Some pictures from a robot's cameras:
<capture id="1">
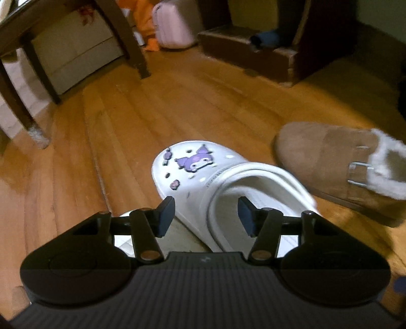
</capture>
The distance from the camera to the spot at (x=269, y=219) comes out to 8.7 cm.
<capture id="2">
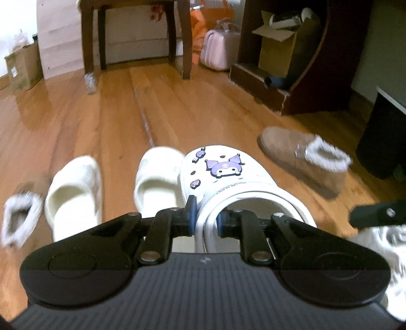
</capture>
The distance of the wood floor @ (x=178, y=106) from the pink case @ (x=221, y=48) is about 44.4 cm.
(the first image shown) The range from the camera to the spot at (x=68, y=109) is 57.2 cm.
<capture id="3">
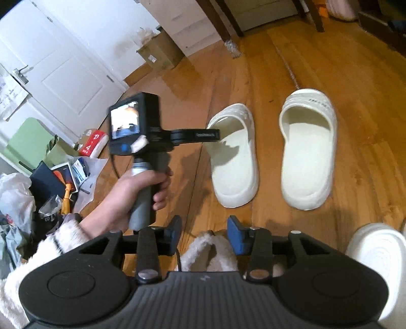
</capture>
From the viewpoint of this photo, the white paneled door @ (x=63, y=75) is 114.8 cm away.
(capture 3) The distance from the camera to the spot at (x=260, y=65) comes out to 57.5 cm.
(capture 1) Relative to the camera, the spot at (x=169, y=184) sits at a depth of 20.5 cm.
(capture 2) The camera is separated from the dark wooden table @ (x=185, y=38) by 64.8 cm.
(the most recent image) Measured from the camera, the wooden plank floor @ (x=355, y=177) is 22.7 cm away.
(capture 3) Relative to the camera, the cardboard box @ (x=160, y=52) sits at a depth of 109.7 cm.
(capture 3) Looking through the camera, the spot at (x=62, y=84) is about 115.0 cm away.
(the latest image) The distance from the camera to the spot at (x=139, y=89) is 138.8 cm.
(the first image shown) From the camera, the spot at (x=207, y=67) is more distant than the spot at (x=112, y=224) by 42.8 cm.
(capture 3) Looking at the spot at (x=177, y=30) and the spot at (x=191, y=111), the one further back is the spot at (x=177, y=30).
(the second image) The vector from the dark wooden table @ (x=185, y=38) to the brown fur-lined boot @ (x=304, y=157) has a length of 63.0 cm.
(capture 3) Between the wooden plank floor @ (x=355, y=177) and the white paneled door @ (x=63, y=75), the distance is 193.7 cm.
